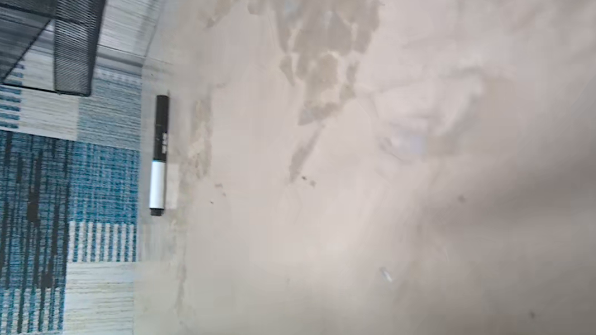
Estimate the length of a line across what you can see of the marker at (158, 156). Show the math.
True size ≈ 14.7 cm
Opposite edges: (155, 215), (163, 94)
Size in pixels = √((163 − 155)² + (215 − 94)²) = 121 px
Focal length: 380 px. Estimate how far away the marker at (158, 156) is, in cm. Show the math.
Depth = focal length × true size / size in pixels = 380 × 14.7 / 121 = 46.2 cm
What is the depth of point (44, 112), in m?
0.690
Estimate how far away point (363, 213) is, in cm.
16.0
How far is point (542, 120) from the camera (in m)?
0.101
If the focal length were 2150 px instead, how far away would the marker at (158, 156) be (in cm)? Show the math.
Depth = focal length × true size / size in pixels = 2150 × 14.7 / 121 = 261.2 cm
